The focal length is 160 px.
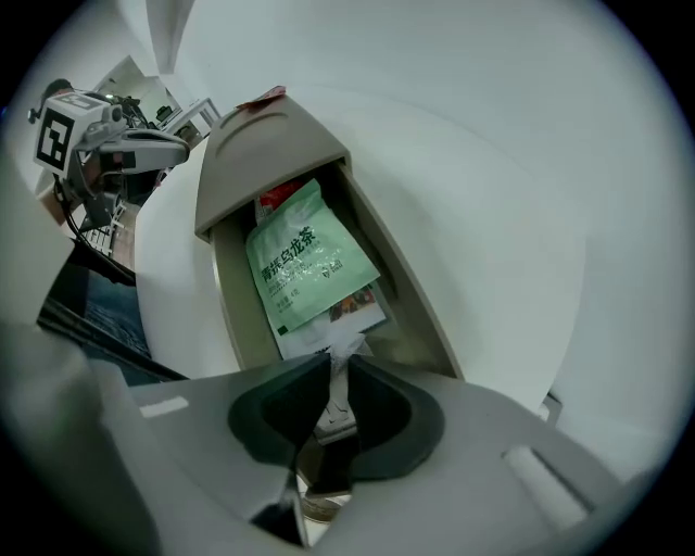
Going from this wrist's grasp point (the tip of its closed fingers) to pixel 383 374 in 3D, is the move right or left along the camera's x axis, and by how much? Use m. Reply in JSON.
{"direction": "right", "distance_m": 0.028}

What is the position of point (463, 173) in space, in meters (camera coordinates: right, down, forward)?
(0.162, -0.138, 0.171)

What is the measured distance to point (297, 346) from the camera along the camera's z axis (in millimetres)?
117

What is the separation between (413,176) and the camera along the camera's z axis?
17.3 centimetres

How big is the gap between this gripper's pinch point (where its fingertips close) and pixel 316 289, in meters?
0.04

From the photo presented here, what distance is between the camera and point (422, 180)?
0.17 meters

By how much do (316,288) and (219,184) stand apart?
11.4cm

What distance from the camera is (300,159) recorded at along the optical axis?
0.10 meters

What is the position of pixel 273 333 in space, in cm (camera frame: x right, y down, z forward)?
(-5.7, 4.8, 12.3)

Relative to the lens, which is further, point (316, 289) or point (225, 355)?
point (225, 355)

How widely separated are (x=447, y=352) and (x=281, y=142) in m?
0.19

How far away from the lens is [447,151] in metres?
0.18

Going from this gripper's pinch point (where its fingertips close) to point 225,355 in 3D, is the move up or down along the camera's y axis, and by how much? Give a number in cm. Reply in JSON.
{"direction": "down", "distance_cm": 2.8}

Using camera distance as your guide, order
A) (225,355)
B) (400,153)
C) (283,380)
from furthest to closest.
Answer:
1. (400,153)
2. (225,355)
3. (283,380)

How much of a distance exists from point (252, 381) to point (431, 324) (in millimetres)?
94

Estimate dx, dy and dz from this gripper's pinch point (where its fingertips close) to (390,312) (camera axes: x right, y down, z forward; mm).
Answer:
(44, -24, 18)

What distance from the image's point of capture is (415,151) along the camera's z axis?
0.612ft

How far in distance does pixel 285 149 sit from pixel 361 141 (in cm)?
15.2

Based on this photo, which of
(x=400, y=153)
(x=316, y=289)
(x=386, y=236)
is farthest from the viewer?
(x=400, y=153)

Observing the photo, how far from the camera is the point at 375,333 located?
12.3 cm

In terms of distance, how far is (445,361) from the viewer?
0.08 m

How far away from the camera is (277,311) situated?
0.12 metres

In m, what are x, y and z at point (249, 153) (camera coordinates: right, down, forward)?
(-0.081, -0.105, 0.110)

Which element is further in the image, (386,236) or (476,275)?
(476,275)

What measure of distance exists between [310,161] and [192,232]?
0.21 m

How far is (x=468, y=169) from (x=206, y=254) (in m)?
0.36

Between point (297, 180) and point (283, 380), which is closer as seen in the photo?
point (283, 380)
